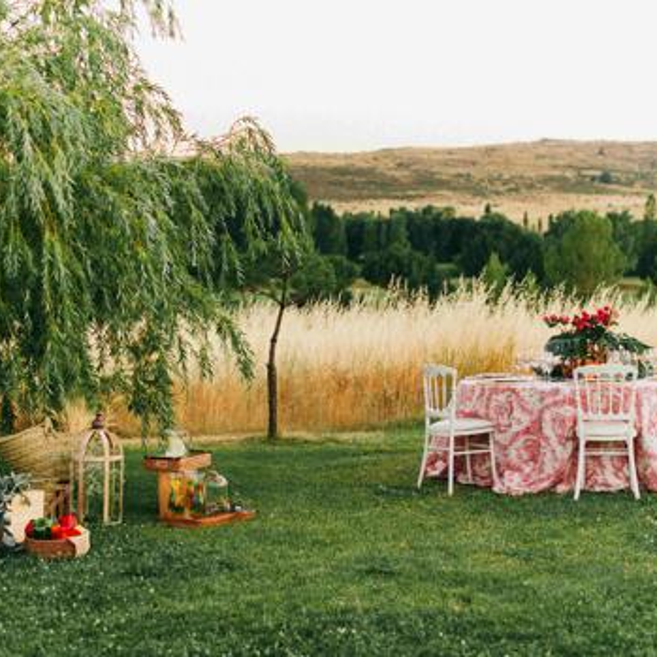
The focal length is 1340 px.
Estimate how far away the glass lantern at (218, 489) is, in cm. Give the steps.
Endpoints: (216, 470), (218, 513)
Actual size ~ 26.6 cm
Size in the image = sqrt((218 - 216)**2 + (513 - 470)**2) = 43 px
Depth = focal length * actual size / size in the image = 1340 * 26.6 / 43 = 828.9 cm
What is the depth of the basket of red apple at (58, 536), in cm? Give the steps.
Endpoints: (25, 536), (90, 536)
Actual size ~ 35.2 cm
Size in the image = 90 - 25 = 65 px
Depth = focal length * actual size / size in the image = 1340 * 35.2 / 65 = 725.7 cm
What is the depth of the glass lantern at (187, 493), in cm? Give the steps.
Endpoints: (188, 472), (188, 517)
Actual size ~ 27.6 cm
Size in the image = 517 - 472 = 45 px
Depth = focal length * actual size / size in the image = 1340 * 27.6 / 45 = 821.9 cm
